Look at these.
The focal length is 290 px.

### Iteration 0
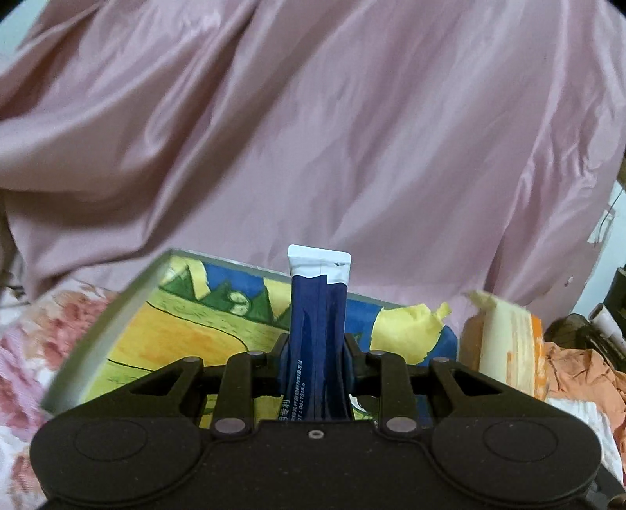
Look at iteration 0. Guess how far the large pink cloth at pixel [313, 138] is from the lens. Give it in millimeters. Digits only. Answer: 384
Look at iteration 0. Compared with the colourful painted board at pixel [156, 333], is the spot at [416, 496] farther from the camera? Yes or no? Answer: no

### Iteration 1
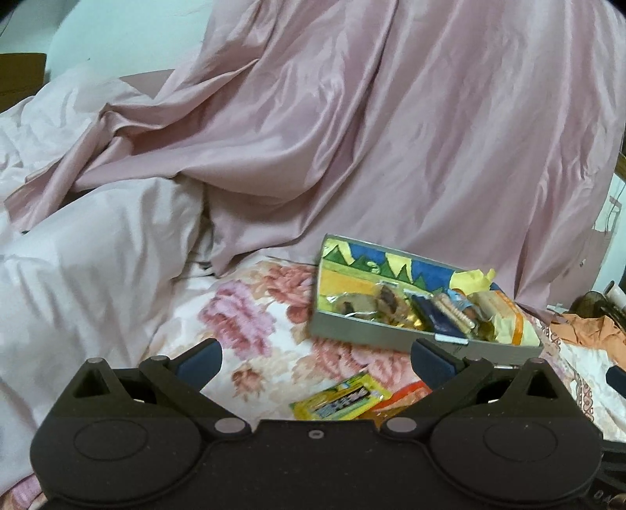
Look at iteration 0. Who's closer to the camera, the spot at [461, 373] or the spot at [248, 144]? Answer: spot at [461, 373]
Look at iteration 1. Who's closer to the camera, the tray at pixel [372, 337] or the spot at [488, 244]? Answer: tray at pixel [372, 337]
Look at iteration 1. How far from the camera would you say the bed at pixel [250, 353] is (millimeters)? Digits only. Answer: 355
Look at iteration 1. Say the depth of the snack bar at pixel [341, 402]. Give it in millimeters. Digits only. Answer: 309
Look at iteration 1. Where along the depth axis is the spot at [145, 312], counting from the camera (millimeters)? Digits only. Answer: 286
